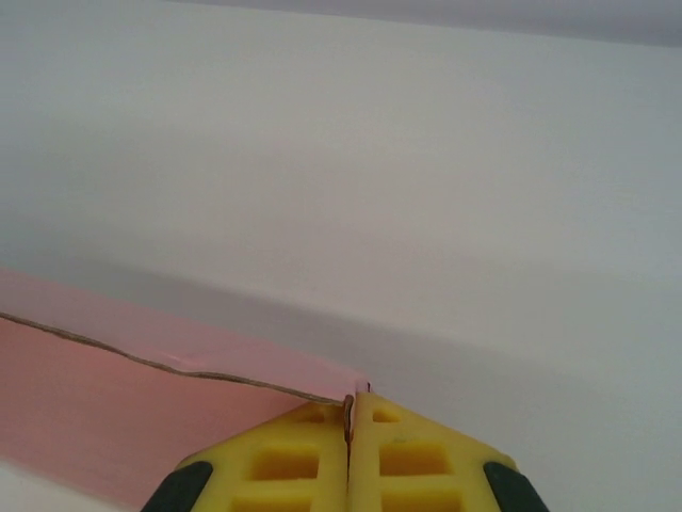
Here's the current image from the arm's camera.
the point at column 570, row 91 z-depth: 376 millimeters
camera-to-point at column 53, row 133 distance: 353 millimeters
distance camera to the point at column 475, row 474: 61 millimeters
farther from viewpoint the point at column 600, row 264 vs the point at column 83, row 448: the point at column 600, row 264
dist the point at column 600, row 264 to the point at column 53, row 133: 432 millimeters
